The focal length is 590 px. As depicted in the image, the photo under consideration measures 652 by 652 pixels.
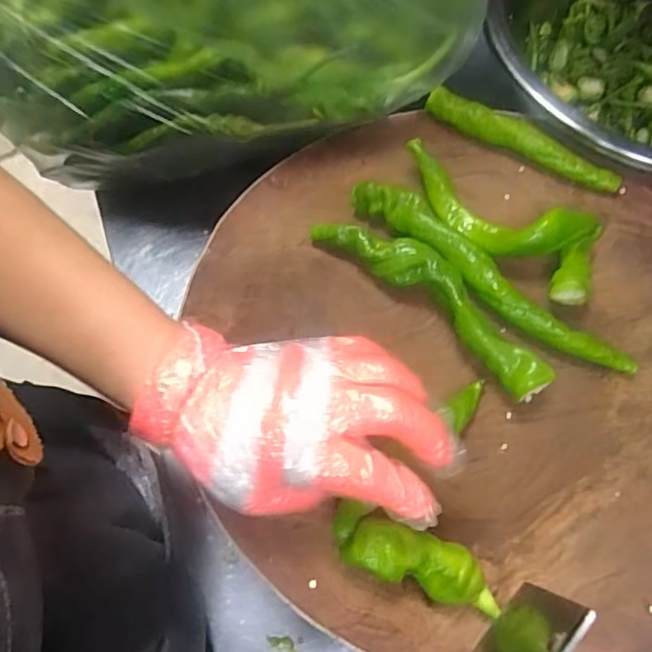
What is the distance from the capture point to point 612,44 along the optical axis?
1.922 feet

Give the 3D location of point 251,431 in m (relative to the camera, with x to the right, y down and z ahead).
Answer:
(-0.036, 0.051, 0.289)

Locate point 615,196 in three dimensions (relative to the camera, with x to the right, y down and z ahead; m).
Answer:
(0.224, -0.100, 0.460)

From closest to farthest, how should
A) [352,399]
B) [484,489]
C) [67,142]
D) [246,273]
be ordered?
[352,399] < [484,489] < [246,273] < [67,142]

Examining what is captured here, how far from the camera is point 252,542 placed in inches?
14.32

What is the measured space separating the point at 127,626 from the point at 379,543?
0.13 metres

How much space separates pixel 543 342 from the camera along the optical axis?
40.5 centimetres

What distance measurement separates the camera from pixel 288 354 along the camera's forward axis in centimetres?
31.5

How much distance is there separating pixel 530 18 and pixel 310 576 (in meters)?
0.57

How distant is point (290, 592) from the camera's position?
0.35m

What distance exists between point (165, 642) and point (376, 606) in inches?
4.74

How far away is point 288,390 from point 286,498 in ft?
0.20

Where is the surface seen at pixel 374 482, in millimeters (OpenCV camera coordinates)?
(23, 76, 287)

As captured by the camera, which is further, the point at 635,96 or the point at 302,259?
the point at 635,96

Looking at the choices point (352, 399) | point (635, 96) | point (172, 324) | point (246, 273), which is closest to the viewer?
point (352, 399)

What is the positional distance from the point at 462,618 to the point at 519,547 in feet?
0.18

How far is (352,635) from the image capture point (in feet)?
1.13

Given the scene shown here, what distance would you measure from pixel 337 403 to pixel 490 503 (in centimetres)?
14.8

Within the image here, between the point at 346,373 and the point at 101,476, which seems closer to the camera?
the point at 346,373

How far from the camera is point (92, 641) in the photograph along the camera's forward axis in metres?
0.26

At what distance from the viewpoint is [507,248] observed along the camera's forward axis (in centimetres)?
42.0

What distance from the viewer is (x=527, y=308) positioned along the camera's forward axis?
40.2cm
